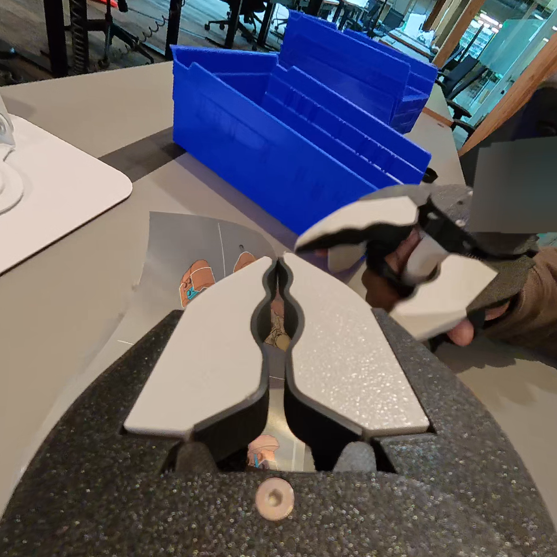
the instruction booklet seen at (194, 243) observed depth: 23.2 cm.
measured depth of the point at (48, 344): 19.9 cm.
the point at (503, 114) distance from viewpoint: 146.6 cm.
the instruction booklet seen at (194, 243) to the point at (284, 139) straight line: 15.4 cm.
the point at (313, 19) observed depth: 68.0 cm.
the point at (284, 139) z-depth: 31.5 cm.
